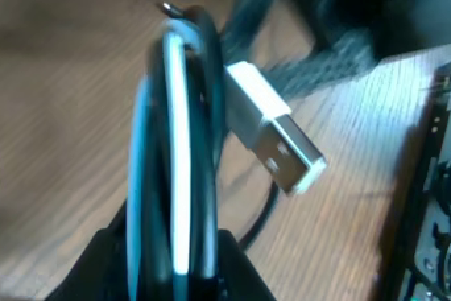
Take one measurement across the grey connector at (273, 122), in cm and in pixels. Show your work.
True span ≈ 1.7 cm
Endpoints: (246, 145), (289, 109)
Apparent span = √((289 - 246)² + (145 - 109)²) = 56 px
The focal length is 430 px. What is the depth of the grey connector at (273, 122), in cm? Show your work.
Distance = focal length · true span / apparent span = 430 · 1.7 / 56 = 13.1 cm
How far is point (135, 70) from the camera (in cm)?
33.5
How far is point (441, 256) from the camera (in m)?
0.359
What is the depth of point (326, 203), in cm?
36.1
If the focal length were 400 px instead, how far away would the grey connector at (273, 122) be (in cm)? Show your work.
Distance = focal length · true span / apparent span = 400 · 1.7 / 56 = 12.1 cm
